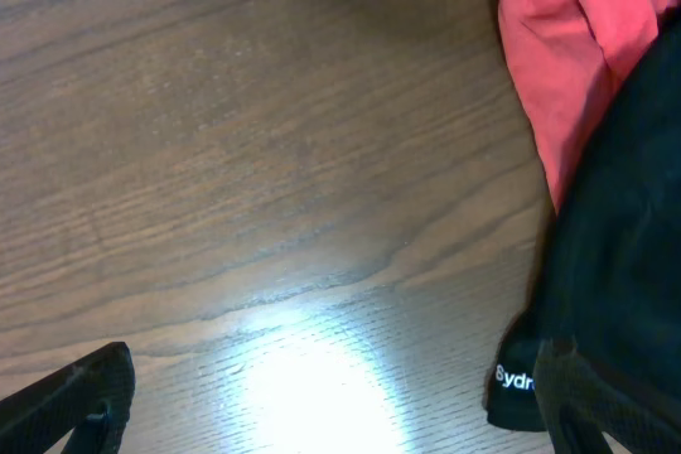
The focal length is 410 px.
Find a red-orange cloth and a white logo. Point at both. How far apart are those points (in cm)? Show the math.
Red-orange cloth: at (576, 42), depth ≈ 22.2 cm
White logo: at (520, 380), depth ≈ 25.0 cm
Difference across the image ≈ 19.6 cm
Depth difference = 25.0 - 22.2 = 2.8 cm
Straight-line distance = √(difference across the image² + depth difference²) = √(19.6² + 2.8²) = 19.8 cm
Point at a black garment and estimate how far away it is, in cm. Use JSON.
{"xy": [627, 284], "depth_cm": 23.2}
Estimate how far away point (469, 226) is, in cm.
24.9
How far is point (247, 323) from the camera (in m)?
0.263
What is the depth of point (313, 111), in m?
0.242
